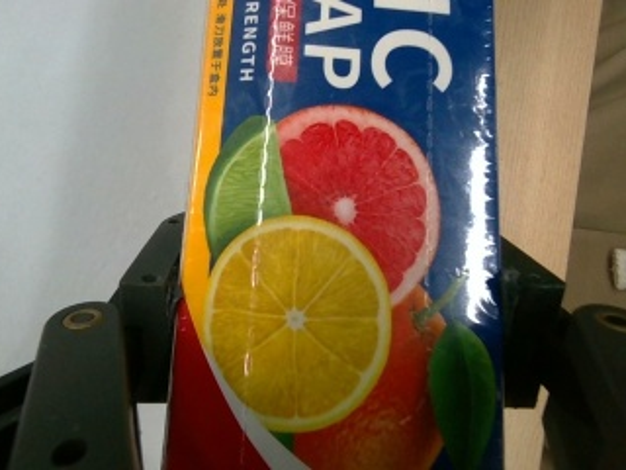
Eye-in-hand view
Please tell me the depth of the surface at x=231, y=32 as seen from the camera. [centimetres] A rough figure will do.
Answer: 8 centimeters
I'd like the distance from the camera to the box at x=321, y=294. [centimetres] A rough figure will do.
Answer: 7 centimeters
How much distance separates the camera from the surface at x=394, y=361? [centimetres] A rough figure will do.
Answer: 7 centimeters
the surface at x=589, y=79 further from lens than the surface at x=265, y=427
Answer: Yes
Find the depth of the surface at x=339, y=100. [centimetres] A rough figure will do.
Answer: 8 centimeters
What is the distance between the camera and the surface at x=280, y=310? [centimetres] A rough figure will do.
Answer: 7 centimeters
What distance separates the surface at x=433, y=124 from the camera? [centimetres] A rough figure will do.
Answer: 8 centimeters
